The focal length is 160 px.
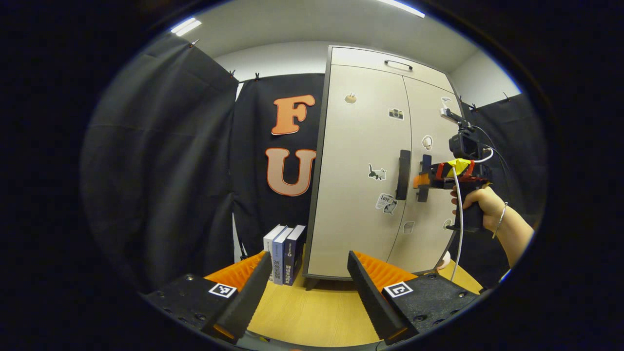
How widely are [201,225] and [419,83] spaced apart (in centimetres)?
133.8

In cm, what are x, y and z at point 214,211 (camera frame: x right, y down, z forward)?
(-64.0, 25.0, 86.4)

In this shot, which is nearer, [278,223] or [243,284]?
[243,284]

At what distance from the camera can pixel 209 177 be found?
2.679ft

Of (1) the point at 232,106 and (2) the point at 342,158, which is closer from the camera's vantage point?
(2) the point at 342,158

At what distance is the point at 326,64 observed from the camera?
16.57 inches

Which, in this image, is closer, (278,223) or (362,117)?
(362,117)

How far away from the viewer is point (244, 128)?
1027 mm

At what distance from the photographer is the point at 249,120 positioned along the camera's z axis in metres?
1.036

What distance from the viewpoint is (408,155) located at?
0.365 m

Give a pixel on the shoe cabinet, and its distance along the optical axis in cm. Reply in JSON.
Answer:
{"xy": [371, 166], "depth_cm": 41.4}

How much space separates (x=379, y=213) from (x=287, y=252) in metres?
0.363

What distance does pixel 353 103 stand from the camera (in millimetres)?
414

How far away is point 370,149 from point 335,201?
0.641 ft

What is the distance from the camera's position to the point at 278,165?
1023 millimetres

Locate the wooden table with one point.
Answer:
(312, 312)

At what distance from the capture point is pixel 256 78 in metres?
1.040

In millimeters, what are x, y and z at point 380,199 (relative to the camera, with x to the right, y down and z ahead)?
(199, 69, 414)

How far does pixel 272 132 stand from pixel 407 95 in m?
0.867
